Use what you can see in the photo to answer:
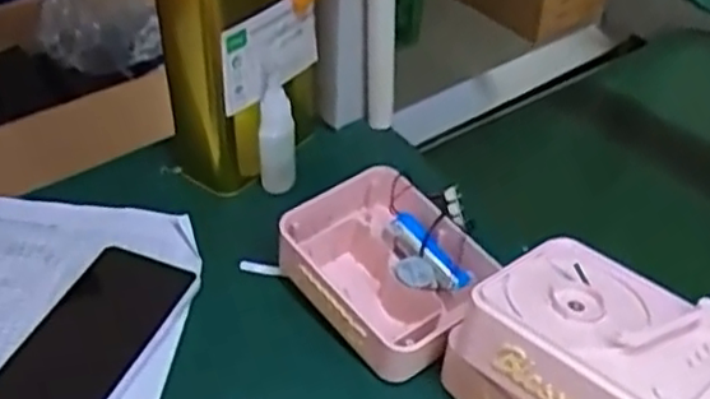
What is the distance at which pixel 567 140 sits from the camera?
92.4cm

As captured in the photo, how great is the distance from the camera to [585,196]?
3.241 feet

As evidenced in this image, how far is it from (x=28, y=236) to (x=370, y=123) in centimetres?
29.2

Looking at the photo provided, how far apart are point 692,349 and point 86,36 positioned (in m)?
1.22

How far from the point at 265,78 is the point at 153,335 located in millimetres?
193

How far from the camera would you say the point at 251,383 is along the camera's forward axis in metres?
0.54

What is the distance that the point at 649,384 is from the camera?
394 millimetres

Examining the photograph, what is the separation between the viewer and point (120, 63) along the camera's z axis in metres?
1.45

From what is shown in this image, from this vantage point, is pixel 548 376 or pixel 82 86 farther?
pixel 82 86

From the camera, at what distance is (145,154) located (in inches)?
25.94

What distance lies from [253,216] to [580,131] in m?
0.47

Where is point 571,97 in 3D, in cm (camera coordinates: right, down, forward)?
(22.8, -10.7, 88.7)

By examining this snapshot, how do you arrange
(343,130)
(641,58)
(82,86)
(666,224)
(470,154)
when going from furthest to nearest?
1. (82,86)
2. (666,224)
3. (641,58)
4. (470,154)
5. (343,130)

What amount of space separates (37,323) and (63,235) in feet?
0.26

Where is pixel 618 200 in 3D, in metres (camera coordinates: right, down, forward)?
(0.318, 0.002, 1.009)

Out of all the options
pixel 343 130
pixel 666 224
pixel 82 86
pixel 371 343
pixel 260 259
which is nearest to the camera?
pixel 371 343

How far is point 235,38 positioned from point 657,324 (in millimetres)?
316

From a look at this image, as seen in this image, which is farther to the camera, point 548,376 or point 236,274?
point 236,274

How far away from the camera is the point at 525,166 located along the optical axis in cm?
91.0

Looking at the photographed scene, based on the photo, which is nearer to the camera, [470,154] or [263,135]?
[263,135]

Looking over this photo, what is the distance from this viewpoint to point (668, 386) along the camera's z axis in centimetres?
39.5

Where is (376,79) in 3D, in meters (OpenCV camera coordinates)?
(0.017, -0.098, 0.685)

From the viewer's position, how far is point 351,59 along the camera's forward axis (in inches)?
26.18
